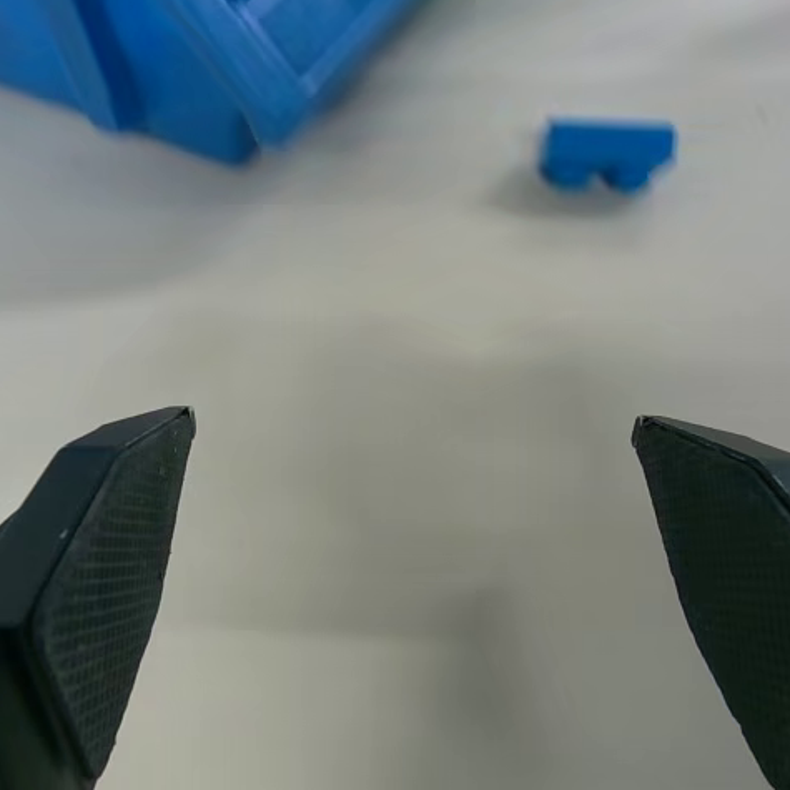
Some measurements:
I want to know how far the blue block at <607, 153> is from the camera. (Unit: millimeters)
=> 161 mm.
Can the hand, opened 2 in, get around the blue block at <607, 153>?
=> Yes.
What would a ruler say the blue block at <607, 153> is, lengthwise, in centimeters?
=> 3.2 cm.
